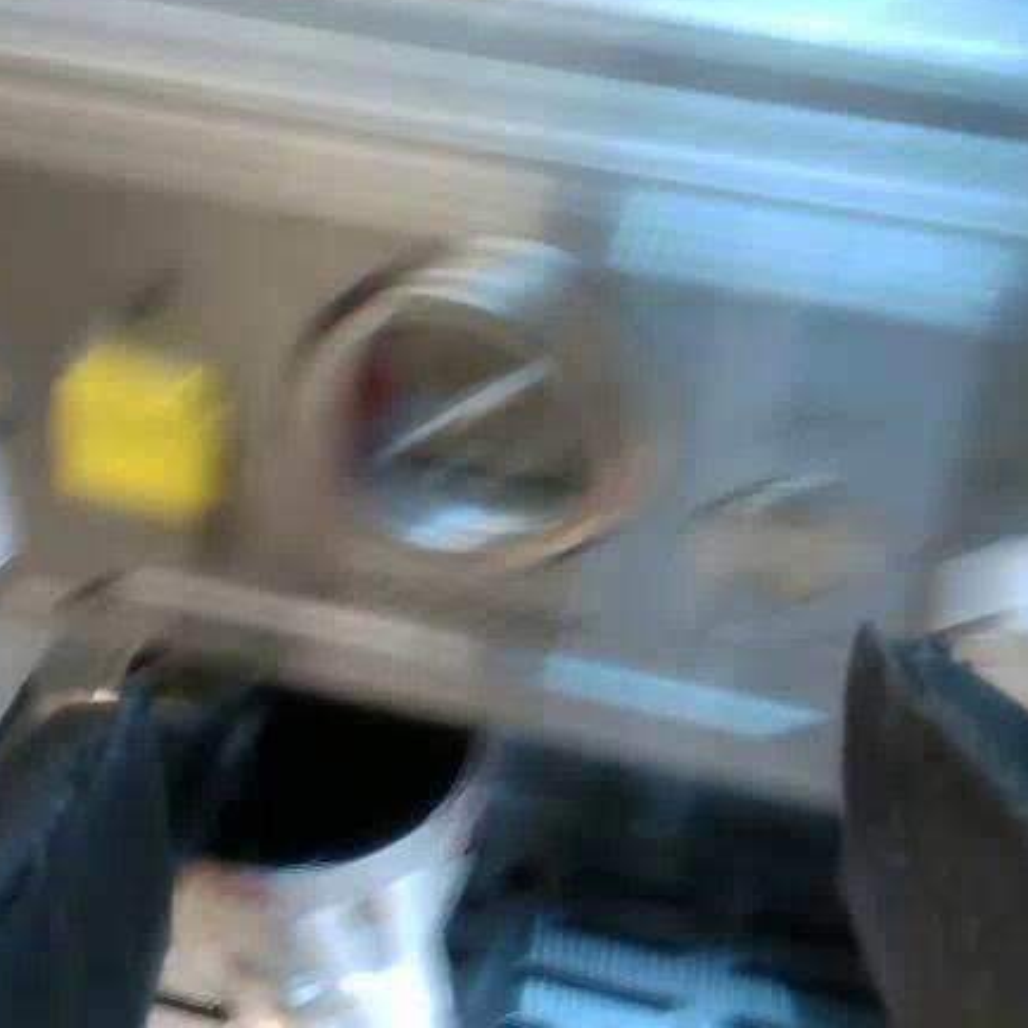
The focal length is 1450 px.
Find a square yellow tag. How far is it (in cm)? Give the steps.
Position in the image: (138, 426)
Edges: (51, 424), (224, 442)
Size in pixels = √((224 − 51)² + (442 − 424)²) = 174 px
True size ≈ 2.7 cm
Distance = focal length × true size / size in pixels = 1450 × 2.7 / 174 = 22.5 cm
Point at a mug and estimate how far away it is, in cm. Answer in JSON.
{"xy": [345, 884], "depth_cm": 31.0}
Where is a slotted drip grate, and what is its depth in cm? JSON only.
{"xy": [646, 981], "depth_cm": 40.6}
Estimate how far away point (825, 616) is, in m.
0.195
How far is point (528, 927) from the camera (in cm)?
41.7
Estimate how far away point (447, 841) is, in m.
0.332
